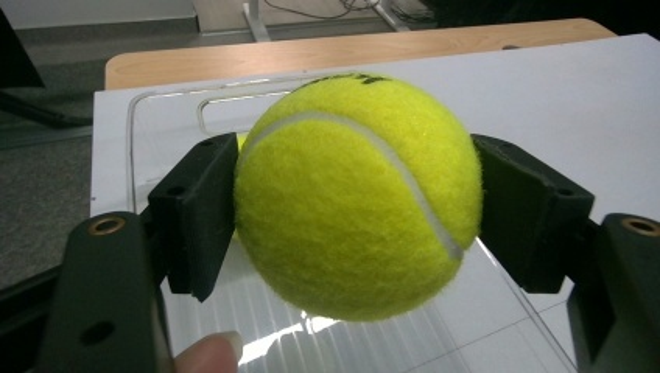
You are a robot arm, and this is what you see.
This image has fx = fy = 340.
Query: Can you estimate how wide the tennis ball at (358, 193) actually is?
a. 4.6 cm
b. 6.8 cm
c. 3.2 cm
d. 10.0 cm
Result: b
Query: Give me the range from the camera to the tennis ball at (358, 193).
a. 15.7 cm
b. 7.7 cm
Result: b
